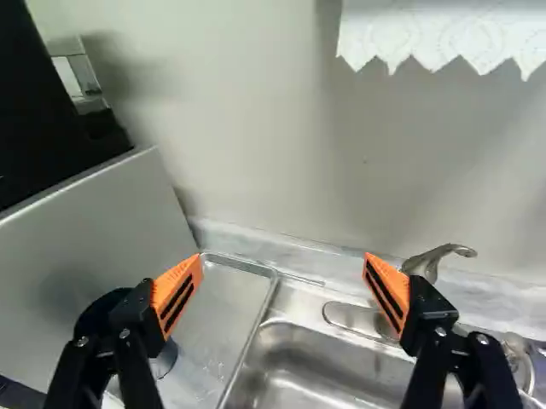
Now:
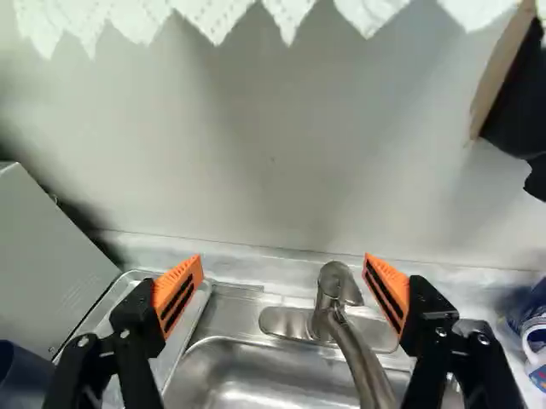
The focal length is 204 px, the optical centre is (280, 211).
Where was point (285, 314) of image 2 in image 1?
[346, 309]
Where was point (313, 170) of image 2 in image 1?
[399, 176]
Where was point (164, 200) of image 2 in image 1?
[252, 193]
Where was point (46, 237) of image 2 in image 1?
[162, 211]
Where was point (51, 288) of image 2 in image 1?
[157, 254]
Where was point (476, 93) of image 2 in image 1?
out of view
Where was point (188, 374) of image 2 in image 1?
[254, 349]
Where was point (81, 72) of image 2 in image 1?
[222, 84]
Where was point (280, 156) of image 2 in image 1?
[371, 161]
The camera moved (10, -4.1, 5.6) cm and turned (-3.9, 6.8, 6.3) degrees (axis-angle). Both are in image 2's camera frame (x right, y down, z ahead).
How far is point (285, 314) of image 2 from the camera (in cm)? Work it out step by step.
Match in image 1: (346, 309)
Lens distortion: small
With the camera's turn undone = (346, 309) rotated by (3.9, -6.8, -6.3) degrees = (328, 284)
Disparity in x = 328 - 285 = 43 px
Pixels from centre = 328 - 280 = 48 px
Depth = (focal length × move right - pixels from centre × move ahead) / disparity = (204 × 10 - 48 × 5.6) / 43 = (2040 - 268.8) / 43 = 1771.2 / 43 = 41.2 cm
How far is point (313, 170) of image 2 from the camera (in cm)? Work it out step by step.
Match in image 1: (399, 176)
Lens distortion: small
With the camera's turn undone = (399, 176) rotated by (3.9, -6.8, -6.3) degrees = (365, 153)
Disparity in x = 365 - 313 = 52 px
Pixels from centre = 365 - 280 = 85 px
Depth = (focal length × move right - pixels from centre × move ahead) / disparity = (204 × 10 - 85 × 5.6) / 52 = (2040 - 476) / 52 = 1564 / 52 = 30.1 cm
